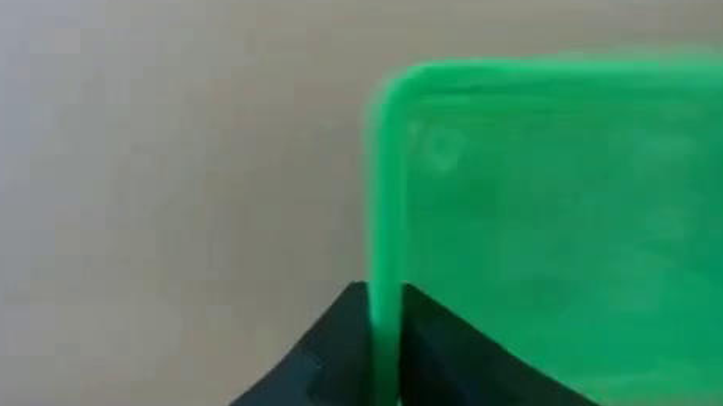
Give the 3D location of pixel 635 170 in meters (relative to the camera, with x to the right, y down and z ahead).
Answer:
(0.073, -0.009, 0.139)

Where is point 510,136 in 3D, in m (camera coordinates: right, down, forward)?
(0.038, -0.017, 0.135)

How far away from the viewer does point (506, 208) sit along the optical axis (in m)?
0.138

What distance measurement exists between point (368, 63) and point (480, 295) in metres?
0.070

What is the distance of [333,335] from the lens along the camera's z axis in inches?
3.07

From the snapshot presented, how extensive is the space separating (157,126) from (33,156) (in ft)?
0.122

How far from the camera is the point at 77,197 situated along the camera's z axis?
144 mm

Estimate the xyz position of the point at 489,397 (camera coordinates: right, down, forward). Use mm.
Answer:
(15, 23, 61)

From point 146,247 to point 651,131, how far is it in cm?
14.5

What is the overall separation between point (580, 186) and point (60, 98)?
0.470 feet

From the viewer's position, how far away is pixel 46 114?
0.137 m

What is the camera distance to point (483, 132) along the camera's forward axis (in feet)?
0.441

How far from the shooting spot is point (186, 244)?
0.150 metres

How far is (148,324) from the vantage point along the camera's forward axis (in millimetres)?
156

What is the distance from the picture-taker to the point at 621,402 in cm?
15.2

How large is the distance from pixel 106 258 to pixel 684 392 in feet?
0.586

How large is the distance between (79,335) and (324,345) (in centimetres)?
11.9

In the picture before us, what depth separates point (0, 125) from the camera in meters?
0.137
